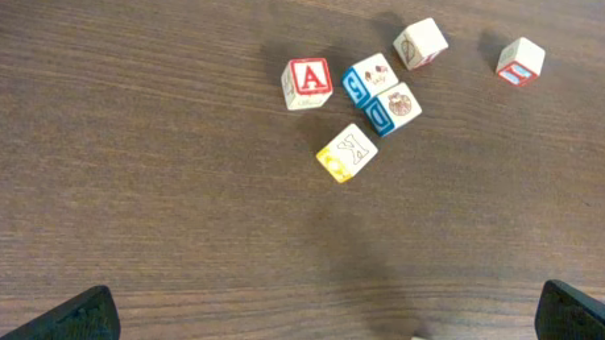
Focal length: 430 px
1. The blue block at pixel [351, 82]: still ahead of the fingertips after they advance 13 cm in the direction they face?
yes
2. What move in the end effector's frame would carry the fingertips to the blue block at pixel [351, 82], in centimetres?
right by 1.7 cm, then down by 3.0 cm, then forward by 27.9 cm
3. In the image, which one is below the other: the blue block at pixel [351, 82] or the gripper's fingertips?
the gripper's fingertips
